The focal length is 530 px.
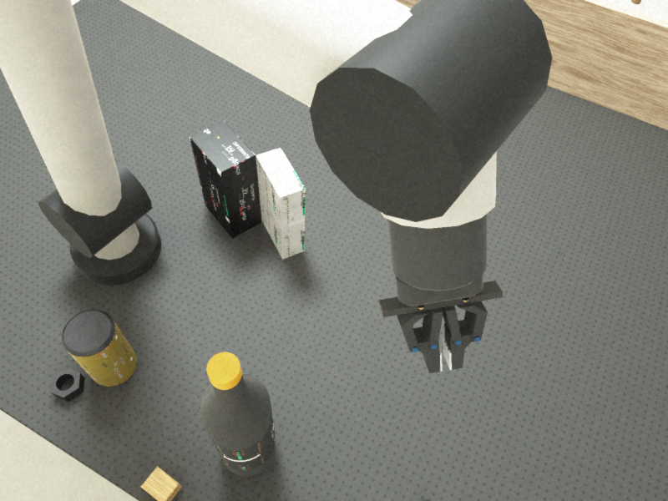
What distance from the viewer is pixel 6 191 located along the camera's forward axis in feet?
3.125

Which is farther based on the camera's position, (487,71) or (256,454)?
(256,454)

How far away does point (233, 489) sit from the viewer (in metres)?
0.708

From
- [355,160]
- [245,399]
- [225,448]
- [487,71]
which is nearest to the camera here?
[487,71]

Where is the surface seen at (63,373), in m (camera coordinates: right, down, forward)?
(-0.384, 0.175, 0.759)

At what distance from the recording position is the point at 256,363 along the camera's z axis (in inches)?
31.69

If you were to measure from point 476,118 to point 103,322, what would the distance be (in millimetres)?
582

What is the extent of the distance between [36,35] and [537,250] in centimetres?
80.8

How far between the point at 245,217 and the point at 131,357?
0.942ft

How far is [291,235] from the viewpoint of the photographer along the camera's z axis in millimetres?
861

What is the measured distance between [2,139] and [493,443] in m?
1.019

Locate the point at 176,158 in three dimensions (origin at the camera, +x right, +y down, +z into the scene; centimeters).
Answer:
(-30.0, -17.6, 101.9)

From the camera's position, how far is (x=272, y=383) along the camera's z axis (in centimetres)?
78.9

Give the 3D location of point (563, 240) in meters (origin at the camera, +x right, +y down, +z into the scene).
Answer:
(0.414, -0.019, 0.965)

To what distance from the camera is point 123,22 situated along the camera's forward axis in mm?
1236

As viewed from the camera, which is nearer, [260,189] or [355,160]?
[355,160]

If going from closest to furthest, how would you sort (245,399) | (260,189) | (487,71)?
(487,71)
(245,399)
(260,189)

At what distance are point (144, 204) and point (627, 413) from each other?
78.5 centimetres

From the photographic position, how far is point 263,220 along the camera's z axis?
3.077 feet

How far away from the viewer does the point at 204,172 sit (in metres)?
0.853

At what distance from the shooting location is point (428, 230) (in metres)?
0.347

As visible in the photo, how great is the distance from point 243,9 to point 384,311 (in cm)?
22.7

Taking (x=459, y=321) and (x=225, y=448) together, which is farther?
(x=225, y=448)
